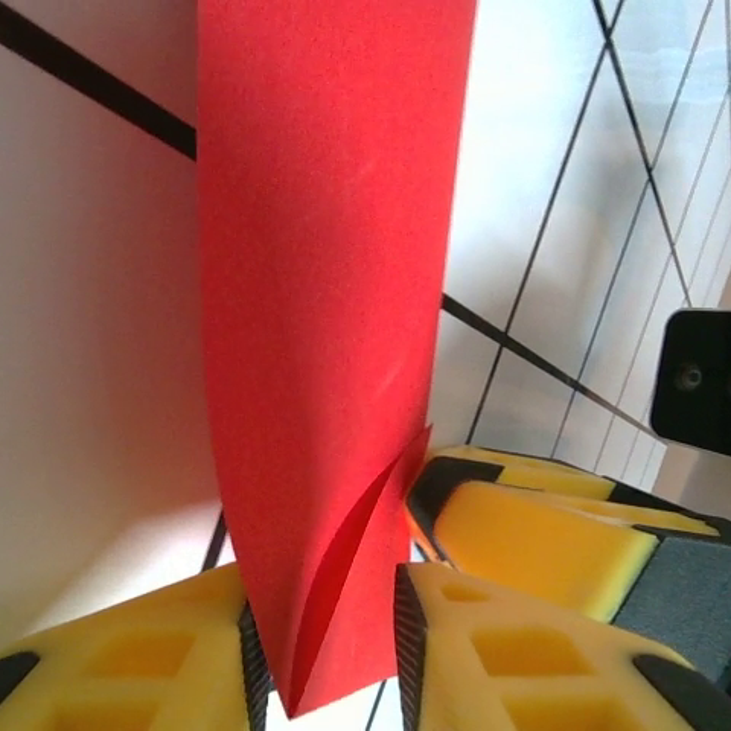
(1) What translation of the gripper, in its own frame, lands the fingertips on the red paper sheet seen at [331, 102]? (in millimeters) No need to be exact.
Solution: left: 1, up: 68, forward: 28
